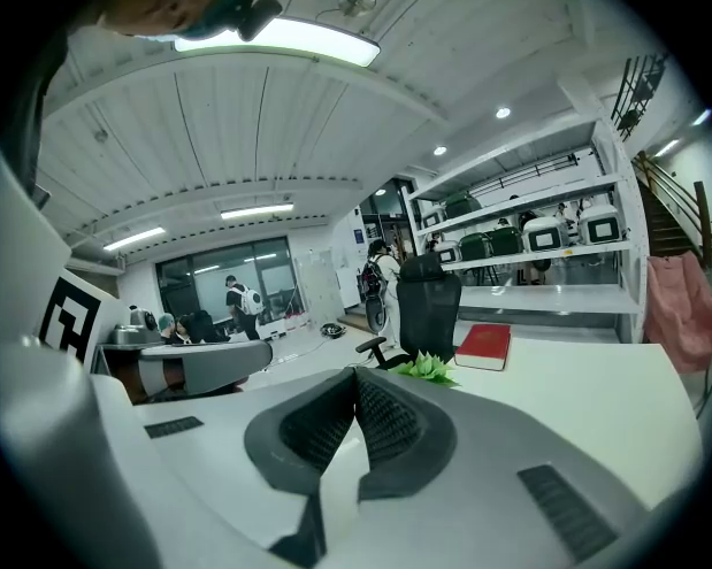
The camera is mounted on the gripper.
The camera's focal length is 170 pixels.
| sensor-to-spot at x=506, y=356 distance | 0.48 metres. |
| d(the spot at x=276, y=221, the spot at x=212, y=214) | 1.70 metres. |
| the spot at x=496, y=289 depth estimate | 1.67 metres. |
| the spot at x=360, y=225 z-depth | 5.45 metres. |
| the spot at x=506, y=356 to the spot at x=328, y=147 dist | 2.79 metres. |
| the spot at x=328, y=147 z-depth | 2.02 metres. |
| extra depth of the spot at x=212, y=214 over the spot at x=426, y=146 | 0.76 metres. |
